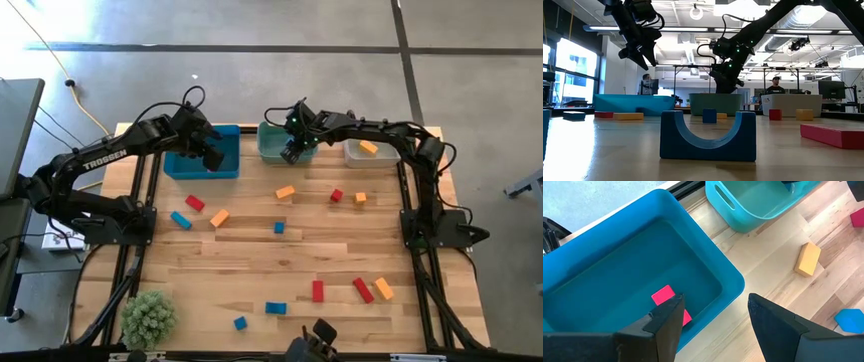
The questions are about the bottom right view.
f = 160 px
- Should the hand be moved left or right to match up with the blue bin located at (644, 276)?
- Left
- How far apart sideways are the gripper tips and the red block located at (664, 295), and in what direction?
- Left: 6.8 cm
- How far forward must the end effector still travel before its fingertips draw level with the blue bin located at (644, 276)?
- ~14.7 cm
